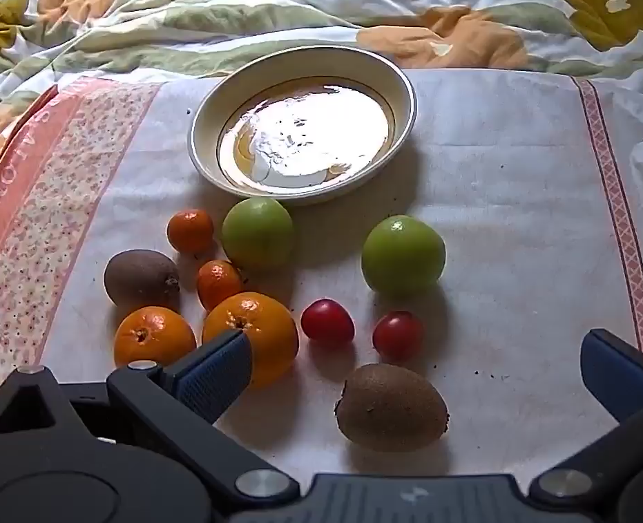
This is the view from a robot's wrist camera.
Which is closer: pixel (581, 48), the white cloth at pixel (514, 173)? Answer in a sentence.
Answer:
Comparing how far pixel (581, 48) and the white cloth at pixel (514, 173) are from the camera, the nearer is the white cloth at pixel (514, 173).
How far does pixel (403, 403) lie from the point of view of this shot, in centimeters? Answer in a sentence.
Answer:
Along the camera's viewing axis, pixel (403, 403) is 25.8 centimeters out.
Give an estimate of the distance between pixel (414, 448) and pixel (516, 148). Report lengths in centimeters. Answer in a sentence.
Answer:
The estimated distance from pixel (516, 148) to pixel (414, 448) is 28.1 centimeters.
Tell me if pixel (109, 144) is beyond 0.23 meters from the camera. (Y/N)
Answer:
Y
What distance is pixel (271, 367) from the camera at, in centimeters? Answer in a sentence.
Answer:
In this image, the depth of pixel (271, 367) is roughly 29.9 centimeters.
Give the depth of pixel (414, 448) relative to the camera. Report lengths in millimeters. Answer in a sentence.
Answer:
Pixel (414, 448) is at a depth of 266 millimeters.
